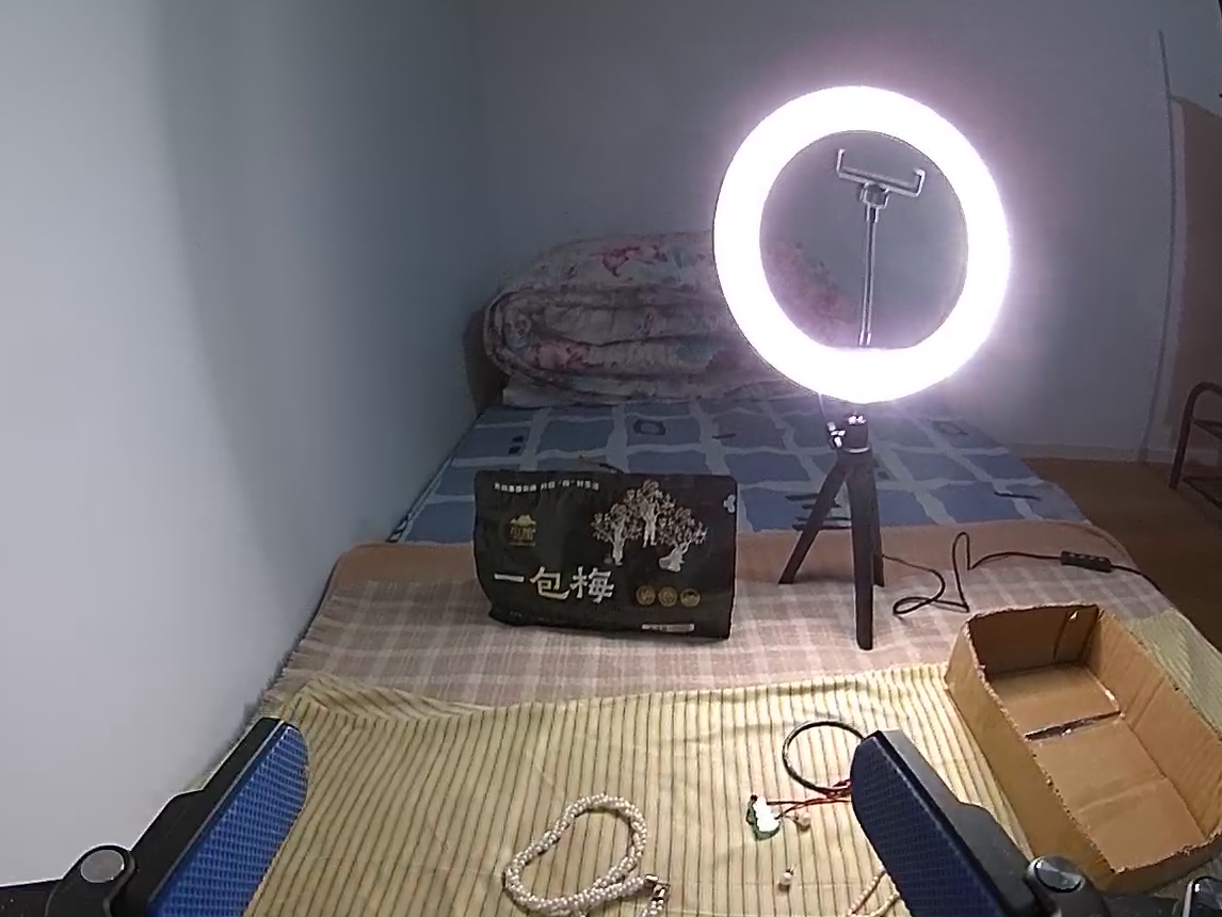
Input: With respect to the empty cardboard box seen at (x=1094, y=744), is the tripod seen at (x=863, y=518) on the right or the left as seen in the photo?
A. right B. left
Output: B.
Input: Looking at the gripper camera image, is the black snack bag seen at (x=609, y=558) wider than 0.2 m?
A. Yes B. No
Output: B.
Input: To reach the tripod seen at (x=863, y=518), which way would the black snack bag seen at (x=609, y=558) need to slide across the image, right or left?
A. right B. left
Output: A.
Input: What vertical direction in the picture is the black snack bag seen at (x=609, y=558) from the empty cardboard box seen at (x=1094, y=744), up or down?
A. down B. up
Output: B.
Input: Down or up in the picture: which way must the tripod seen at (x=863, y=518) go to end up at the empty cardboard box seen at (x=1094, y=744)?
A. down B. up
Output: A.
